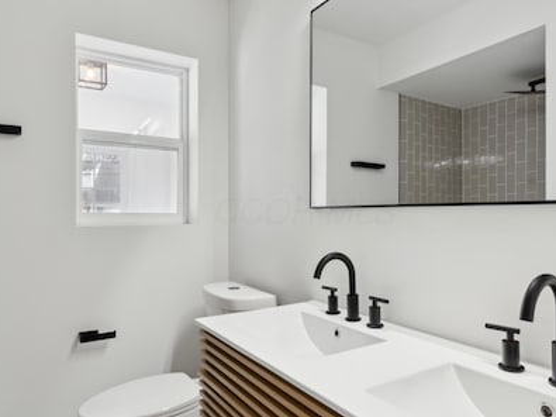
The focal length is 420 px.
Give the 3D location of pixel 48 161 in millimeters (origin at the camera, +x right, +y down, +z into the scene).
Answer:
(-1022, -211, 1964)

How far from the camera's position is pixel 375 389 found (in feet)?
2.69

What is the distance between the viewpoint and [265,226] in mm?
2026

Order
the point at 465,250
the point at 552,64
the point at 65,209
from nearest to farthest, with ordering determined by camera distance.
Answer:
the point at 552,64, the point at 465,250, the point at 65,209

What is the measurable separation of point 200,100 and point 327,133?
3.29ft

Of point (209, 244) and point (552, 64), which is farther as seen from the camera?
point (209, 244)

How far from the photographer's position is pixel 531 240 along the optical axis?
93 cm

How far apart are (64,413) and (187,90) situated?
1732 mm

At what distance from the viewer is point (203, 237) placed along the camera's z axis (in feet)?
7.63

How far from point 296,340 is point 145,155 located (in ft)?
4.71

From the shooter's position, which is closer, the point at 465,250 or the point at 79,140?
the point at 465,250

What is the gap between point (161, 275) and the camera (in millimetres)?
2207

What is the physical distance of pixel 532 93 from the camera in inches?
36.0

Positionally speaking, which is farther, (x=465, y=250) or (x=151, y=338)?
(x=151, y=338)

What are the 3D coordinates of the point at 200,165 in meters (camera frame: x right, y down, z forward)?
(-0.41, -0.23, 2.33)

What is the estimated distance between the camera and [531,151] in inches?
36.4

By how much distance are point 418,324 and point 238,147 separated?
140 centimetres

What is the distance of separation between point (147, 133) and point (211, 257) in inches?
30.3

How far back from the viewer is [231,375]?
118 centimetres

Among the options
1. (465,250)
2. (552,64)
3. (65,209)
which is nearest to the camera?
(552,64)

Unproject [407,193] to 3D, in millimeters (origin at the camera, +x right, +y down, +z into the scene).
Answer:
(393, -44, 1246)

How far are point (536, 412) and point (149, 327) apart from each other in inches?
72.2

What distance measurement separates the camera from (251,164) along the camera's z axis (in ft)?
7.05
